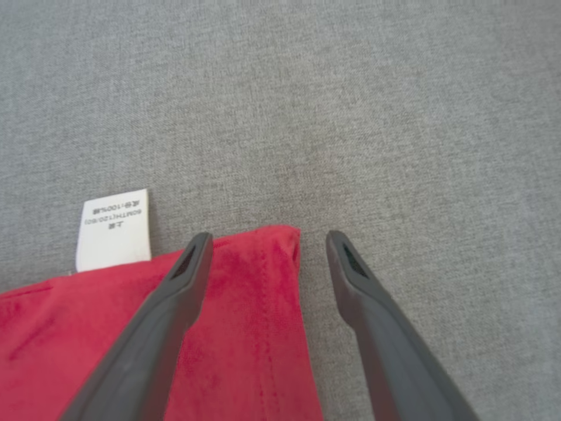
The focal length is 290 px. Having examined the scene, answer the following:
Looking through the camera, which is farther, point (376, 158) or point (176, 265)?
point (376, 158)

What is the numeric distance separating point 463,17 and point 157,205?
0.164 meters

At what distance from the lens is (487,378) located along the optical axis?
97mm

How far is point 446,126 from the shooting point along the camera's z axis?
121mm

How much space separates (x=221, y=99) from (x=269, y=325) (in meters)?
0.100

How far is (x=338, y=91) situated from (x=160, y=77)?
0.274ft

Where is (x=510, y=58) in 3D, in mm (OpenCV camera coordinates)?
(103, -68, 128)

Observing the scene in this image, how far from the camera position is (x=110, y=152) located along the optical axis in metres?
0.129

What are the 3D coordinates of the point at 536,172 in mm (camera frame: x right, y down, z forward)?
(104, -15, 113)

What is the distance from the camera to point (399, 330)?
6.5 cm

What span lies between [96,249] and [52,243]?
2.4cm

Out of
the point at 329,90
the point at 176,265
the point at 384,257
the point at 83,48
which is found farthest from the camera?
the point at 83,48

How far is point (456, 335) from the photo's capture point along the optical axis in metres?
0.101

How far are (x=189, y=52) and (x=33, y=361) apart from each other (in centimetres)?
15.4

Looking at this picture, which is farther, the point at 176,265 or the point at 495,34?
the point at 495,34

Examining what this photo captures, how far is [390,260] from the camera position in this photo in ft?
0.355

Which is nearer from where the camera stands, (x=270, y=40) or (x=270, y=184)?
(x=270, y=184)

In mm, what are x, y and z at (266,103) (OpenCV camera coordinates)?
(-6, -47, 130)

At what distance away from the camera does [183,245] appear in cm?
11.5

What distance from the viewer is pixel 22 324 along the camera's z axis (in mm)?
112

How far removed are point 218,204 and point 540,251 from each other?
128 millimetres

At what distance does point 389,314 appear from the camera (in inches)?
2.75

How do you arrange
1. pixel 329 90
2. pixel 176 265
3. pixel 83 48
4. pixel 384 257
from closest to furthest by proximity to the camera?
1. pixel 176 265
2. pixel 384 257
3. pixel 329 90
4. pixel 83 48
